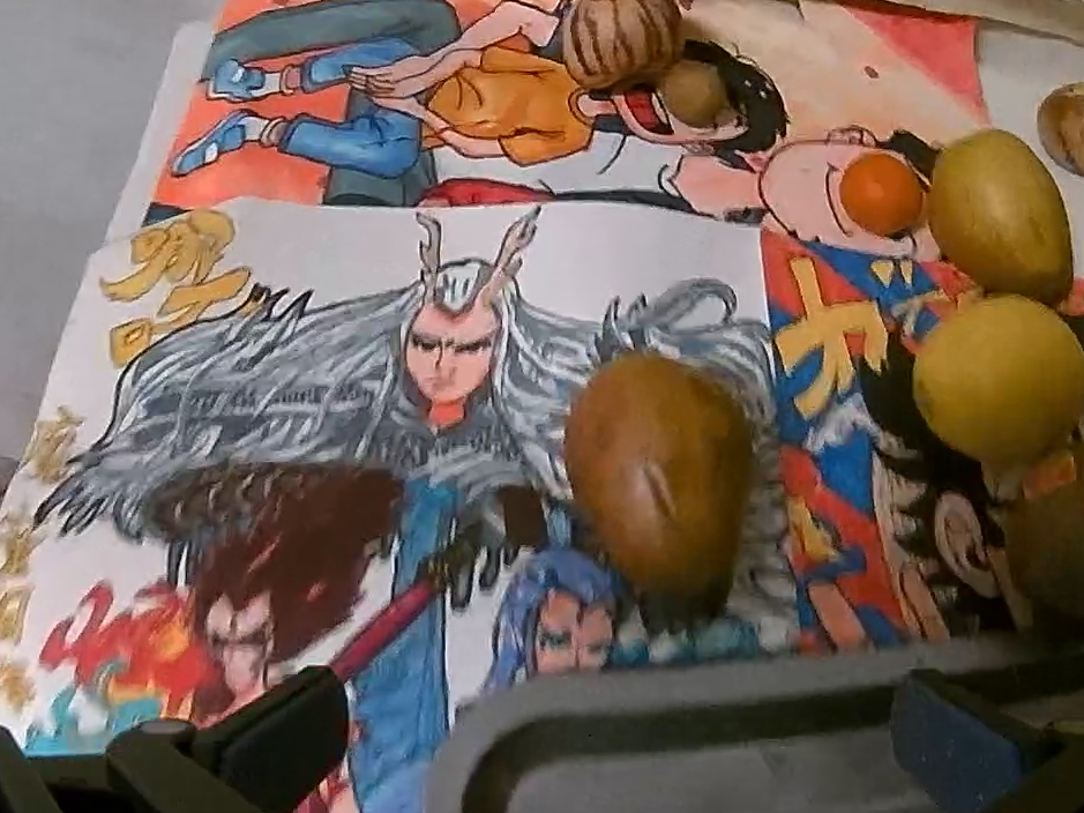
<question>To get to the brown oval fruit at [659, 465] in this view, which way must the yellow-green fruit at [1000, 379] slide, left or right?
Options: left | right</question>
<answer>left</answer>
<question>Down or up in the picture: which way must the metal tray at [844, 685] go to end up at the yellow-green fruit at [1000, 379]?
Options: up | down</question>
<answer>up</answer>
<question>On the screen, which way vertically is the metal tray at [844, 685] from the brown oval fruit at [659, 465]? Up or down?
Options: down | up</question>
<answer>down</answer>
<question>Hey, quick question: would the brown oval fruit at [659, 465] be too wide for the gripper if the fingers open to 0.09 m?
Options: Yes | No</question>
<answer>No</answer>
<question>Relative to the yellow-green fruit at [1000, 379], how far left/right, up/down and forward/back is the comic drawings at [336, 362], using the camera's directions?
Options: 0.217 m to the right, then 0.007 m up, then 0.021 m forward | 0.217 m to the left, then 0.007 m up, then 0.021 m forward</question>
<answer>0.217 m to the left, then 0.007 m up, then 0.021 m forward</answer>
